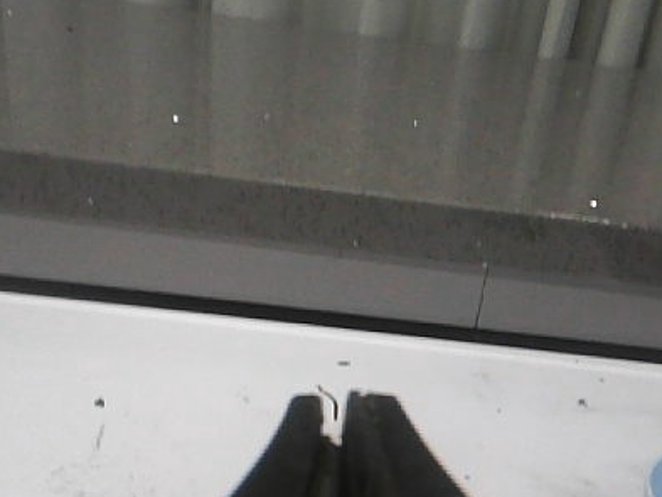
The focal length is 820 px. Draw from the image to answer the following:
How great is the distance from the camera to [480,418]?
0.471 meters

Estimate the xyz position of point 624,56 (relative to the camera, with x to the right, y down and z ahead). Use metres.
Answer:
(0.394, -0.258, 1.113)

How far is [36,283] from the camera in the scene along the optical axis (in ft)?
1.807

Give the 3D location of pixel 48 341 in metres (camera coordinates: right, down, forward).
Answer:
(-0.168, 0.055, 0.496)

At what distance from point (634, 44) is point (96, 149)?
830mm

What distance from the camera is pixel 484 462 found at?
43.2 centimetres

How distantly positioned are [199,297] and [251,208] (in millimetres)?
75

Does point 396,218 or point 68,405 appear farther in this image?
point 396,218

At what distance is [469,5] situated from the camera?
108.8cm

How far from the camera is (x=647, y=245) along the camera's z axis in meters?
0.518

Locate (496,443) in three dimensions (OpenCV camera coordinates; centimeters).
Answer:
(9.0, 10.7, 44.9)

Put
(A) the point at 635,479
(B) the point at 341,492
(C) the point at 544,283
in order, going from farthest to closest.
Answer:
1. (C) the point at 544,283
2. (A) the point at 635,479
3. (B) the point at 341,492

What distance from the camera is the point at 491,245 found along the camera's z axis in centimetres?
52.4

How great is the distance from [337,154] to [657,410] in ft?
0.882

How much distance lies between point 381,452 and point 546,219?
436 millimetres

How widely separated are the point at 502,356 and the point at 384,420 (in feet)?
1.460

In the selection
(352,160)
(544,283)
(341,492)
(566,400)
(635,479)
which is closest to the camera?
(341,492)

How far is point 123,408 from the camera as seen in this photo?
44.2 cm

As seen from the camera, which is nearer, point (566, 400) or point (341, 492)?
point (341, 492)

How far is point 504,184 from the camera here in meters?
0.564

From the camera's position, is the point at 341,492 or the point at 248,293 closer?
the point at 341,492

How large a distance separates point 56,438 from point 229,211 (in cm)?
17.6

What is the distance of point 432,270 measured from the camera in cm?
53.5
